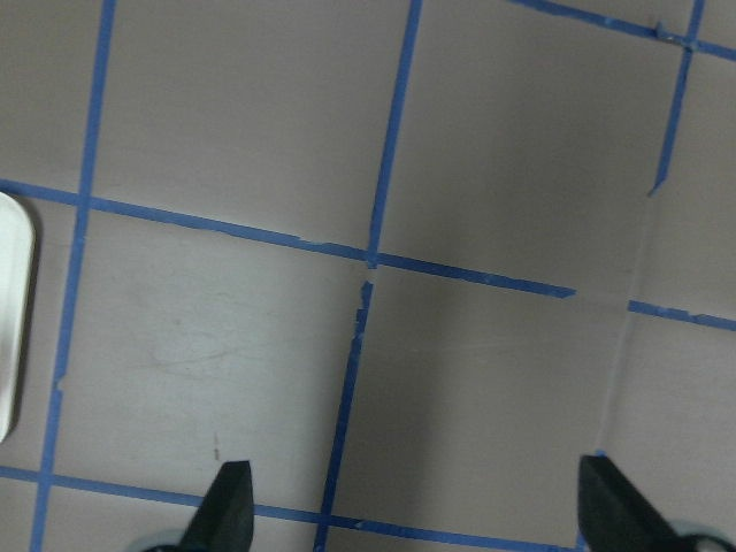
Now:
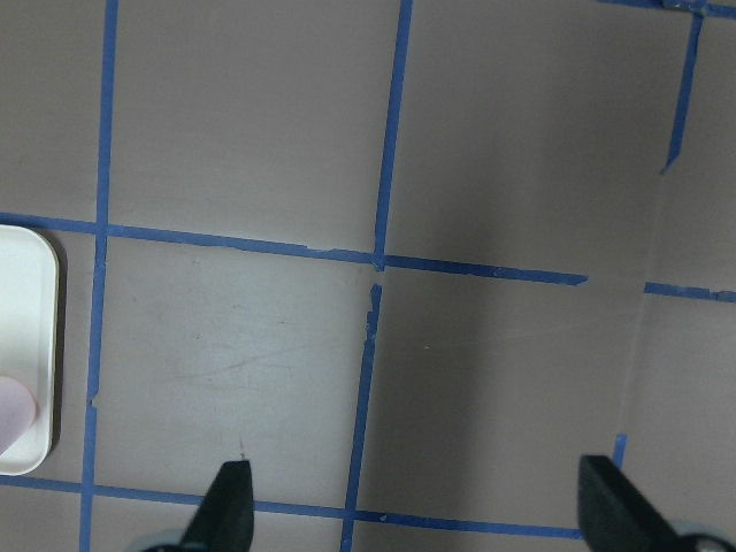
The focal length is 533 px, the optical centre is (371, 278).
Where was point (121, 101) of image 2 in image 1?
[120, 73]
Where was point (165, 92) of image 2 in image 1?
[167, 68]
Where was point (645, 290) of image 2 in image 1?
[629, 308]
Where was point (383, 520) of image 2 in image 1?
[358, 527]
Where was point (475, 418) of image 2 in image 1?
[456, 424]
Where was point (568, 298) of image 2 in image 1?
[555, 310]
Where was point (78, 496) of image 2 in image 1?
[34, 485]
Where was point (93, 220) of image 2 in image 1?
[75, 190]
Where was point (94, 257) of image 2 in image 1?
[76, 231]
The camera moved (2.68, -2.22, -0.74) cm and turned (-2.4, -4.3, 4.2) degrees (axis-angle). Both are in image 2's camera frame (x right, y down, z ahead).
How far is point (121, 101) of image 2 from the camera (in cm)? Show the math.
In image 1: (120, 73)
Lens distortion: small
With the camera's turn undone = (120, 73) rotated by (2.4, 4.3, -4.2) degrees = (149, 72)
Parallax in y = 72 - 101 = -29 px
Pixels from centre = 72 - 278 = -206 px
Depth = (focal length * move down - pixels from centre * move ahead) / parallax = (533 * (-2.22) - (-206) * (-0.74)) / (-29) = (-1183.26 - 152.44) / (-29) = -1335.7 / (-29) = 46.1 cm
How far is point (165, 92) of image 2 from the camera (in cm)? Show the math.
In image 1: (167, 68)
Lens distortion: small
With the camera's turn undone = (167, 68) rotated by (2.4, 4.3, -4.2) degrees = (193, 62)
Parallax in y = 62 - 92 = -30 px
Pixels from centre = 62 - 278 = -216 px
Depth = (focal length * move down - pixels from centre * move ahead) / parallax = (533 * (-2.22) - (-216) * (-0.74)) / (-30) = (-1183.26 - 159.84) / (-30) = -1343.1 / (-30) = 44.8 cm
